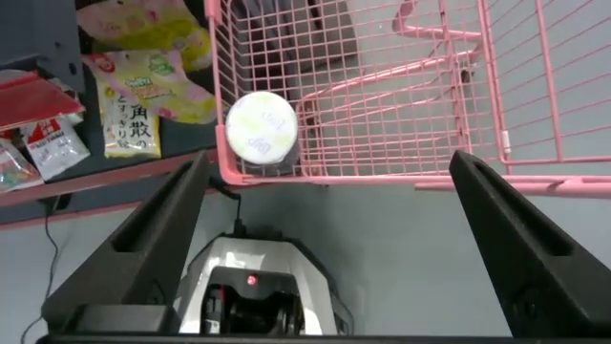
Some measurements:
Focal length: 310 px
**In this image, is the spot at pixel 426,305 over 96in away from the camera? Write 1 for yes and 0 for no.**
0

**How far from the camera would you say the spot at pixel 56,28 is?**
8.8in

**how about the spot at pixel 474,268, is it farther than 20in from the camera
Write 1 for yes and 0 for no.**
1

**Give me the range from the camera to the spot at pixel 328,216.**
43.9in

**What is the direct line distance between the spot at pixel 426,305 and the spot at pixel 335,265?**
13.3in

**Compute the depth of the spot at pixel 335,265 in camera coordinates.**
44.2in

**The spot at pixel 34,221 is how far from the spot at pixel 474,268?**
66.6in

